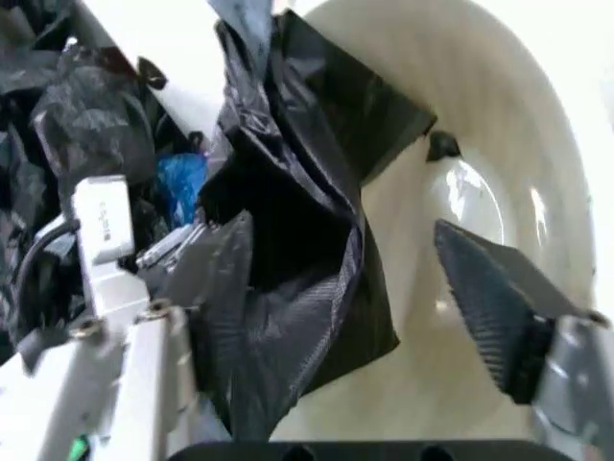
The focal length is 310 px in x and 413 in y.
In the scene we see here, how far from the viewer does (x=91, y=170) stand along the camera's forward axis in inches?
23.39

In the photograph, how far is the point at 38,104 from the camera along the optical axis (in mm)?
628

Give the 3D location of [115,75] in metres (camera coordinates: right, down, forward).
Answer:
(-0.405, -0.256, 0.672)

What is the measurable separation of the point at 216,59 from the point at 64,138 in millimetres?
317

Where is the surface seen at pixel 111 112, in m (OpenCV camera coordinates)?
(-0.396, -0.187, 0.645)

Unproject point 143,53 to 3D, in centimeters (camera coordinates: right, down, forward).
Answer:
(-33.2, -28.1, 64.7)

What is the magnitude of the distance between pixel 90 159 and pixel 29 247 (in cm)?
15.5

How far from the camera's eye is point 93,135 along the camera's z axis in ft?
2.025

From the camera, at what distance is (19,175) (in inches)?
23.21

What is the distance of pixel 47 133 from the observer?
0.595 metres

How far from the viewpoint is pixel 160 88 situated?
711 mm

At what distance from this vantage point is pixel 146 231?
24.58 inches

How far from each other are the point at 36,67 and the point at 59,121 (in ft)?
0.546

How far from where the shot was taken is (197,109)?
0.717m

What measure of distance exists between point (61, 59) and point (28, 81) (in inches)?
3.01

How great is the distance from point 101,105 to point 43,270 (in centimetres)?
27.0

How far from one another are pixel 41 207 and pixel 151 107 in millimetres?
274

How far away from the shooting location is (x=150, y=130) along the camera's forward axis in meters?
0.678
